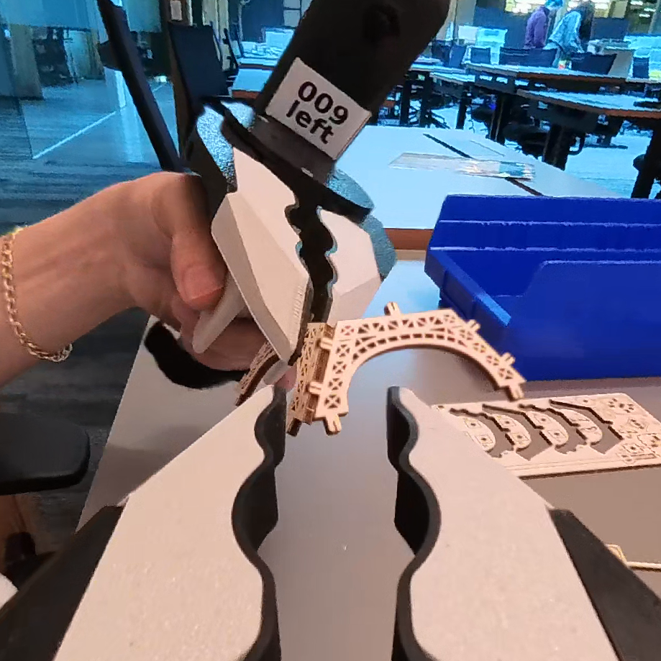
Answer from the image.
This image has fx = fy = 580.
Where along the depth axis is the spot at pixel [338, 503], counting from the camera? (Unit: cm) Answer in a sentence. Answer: The depth of the spot at pixel [338, 503] is 32.1 centimetres.
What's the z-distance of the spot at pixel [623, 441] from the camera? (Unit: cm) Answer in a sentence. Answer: The spot at pixel [623, 441] sits 39.2 centimetres from the camera.
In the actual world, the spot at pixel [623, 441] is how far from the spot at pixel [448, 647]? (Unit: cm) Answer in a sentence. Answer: The spot at pixel [623, 441] and the spot at pixel [448, 647] sit about 38.1 centimetres from each other.
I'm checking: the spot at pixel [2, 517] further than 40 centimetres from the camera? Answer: yes
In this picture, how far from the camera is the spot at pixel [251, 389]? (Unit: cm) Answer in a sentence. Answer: The spot at pixel [251, 389] sits 19.8 centimetres from the camera.
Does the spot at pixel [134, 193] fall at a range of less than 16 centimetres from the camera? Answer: no
